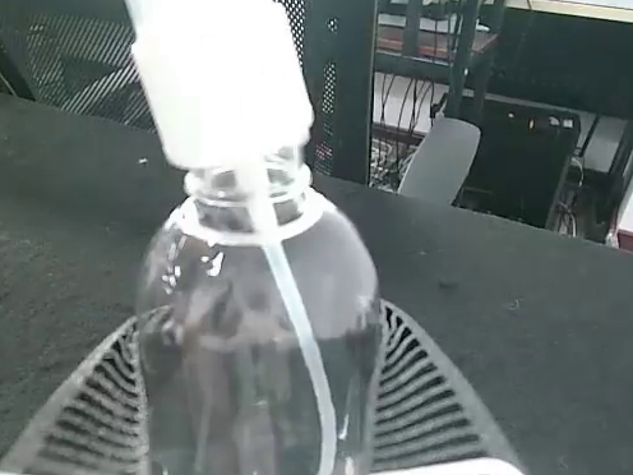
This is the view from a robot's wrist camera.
Looking at this photo, what's the depth of pixel (28,307)?
Answer: 345 millimetres
Is it more than 3000 millimetres from the camera to pixel (623,187)?
Answer: No
Nearer to camera: pixel (114,42), or pixel (21,216)?
Answer: Pixel (21,216)
Give me the depth of pixel (419,253).
Answer: 401 millimetres
How far does pixel (509,130) lie from the point of view of this shot?
Answer: 1502 millimetres
Need depth of pixel (23,19) from the camera.
Answer: 587 millimetres
Measure the straight-line distance from pixel (28,307) to pixel (21,216).
Answer: 107 millimetres
